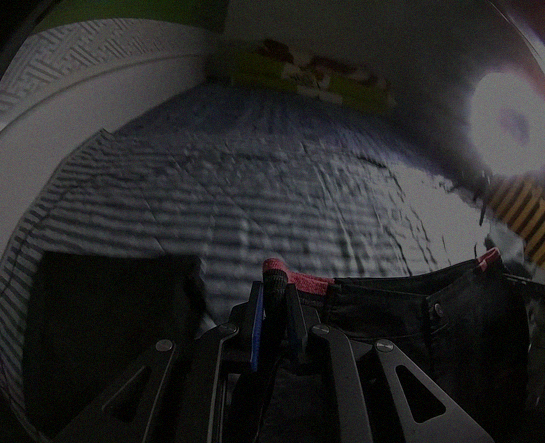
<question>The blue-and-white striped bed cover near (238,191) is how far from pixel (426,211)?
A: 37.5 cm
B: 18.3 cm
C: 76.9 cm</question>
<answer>A</answer>
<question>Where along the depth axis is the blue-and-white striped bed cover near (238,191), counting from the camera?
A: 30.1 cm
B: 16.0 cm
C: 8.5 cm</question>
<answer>A</answer>
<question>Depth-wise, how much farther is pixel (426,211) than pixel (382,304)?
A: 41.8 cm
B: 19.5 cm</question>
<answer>B</answer>
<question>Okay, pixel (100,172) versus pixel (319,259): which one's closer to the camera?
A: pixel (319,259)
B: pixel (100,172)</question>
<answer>A</answer>
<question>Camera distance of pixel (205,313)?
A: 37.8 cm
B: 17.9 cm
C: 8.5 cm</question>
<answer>B</answer>
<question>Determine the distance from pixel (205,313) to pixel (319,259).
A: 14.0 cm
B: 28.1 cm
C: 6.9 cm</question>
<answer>A</answer>
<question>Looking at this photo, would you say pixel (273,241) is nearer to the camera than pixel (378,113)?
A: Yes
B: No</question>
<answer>A</answer>
